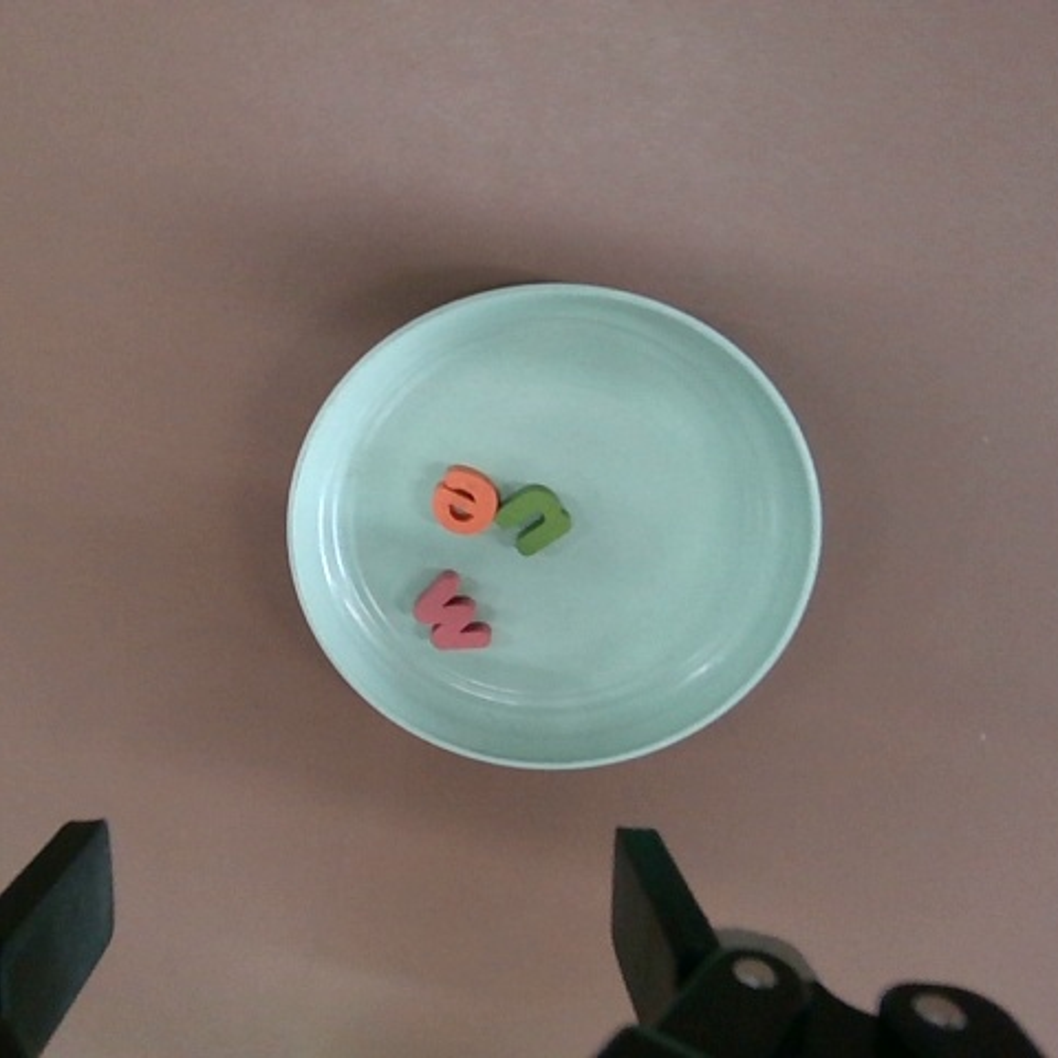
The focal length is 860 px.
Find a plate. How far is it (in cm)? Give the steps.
Position in the image: (686, 508)
Edges: (287, 526), (821, 526)
Span in the image = 821 − 287 = 534 px
Physical span ≈ 19.6 cm
Distance = focal length × physical span ÷ span in the image = 860 × 19.6 ÷ 534 = 31.6 cm
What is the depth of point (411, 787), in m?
0.402
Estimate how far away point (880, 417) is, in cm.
31.1
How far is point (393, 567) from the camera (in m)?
0.352
